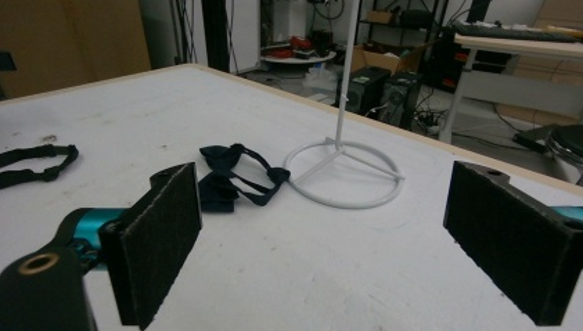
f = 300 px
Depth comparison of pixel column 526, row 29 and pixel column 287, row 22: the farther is pixel column 287, row 22.
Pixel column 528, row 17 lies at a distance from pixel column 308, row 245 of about 2.92 meters.
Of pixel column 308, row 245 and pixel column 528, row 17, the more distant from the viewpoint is pixel column 528, row 17.
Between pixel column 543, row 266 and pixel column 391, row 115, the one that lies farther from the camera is pixel column 391, row 115.
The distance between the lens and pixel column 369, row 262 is 0.25 meters.
